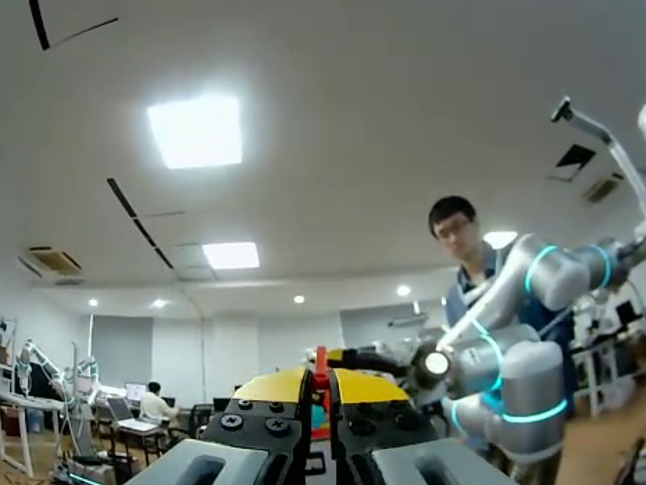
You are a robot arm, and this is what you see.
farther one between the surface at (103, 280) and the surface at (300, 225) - The surface at (103, 280)
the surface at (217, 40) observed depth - 1.23 m
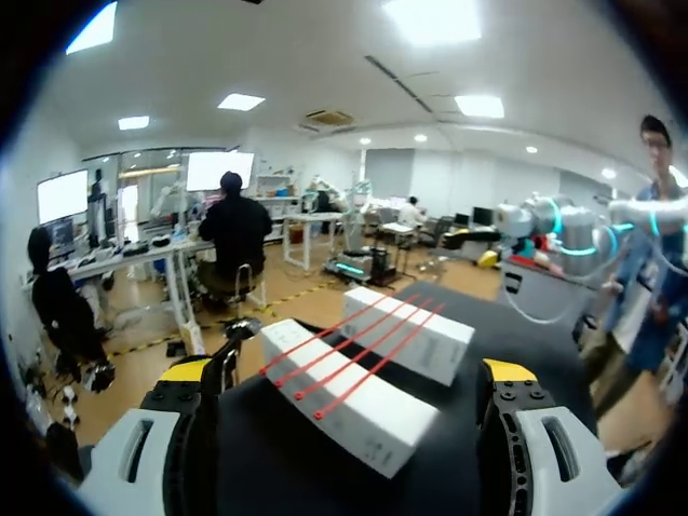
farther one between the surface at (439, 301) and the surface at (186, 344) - The surface at (186, 344)
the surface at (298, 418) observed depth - 0.28 m
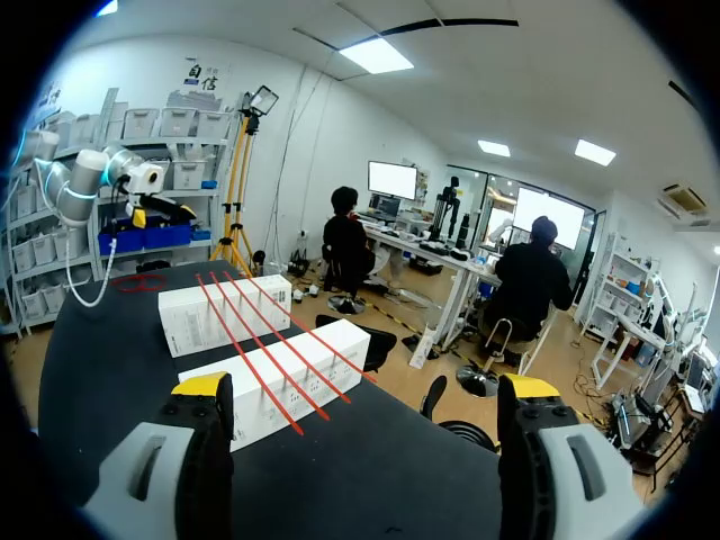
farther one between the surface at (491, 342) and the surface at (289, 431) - The surface at (491, 342)
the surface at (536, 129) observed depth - 2.20 m
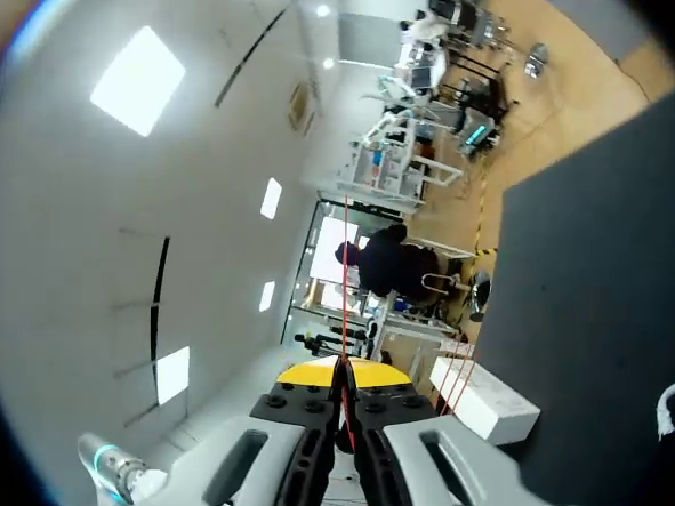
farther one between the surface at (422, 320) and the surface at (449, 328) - The surface at (422, 320)
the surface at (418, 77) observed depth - 1.73 m
